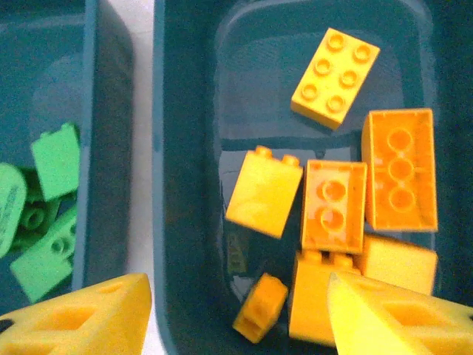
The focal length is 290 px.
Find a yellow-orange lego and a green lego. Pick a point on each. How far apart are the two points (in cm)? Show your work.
Yellow-orange lego: at (326, 92), depth ≈ 16.6 cm
Green lego: at (56, 151), depth ≈ 17.7 cm
Difference across the image ≈ 16.5 cm
Depth difference = 17.7 - 16.6 = 1.1 cm
Total distance = sqrt(difference across the image^2 + depth difference^2) = sqrt(16.5^2 + 1.1^2) = 16.5 cm
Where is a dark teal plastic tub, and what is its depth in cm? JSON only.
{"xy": [232, 59], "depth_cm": 19.6}
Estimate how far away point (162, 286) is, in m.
0.129
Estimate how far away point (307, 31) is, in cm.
18.9
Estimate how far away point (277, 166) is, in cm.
15.6
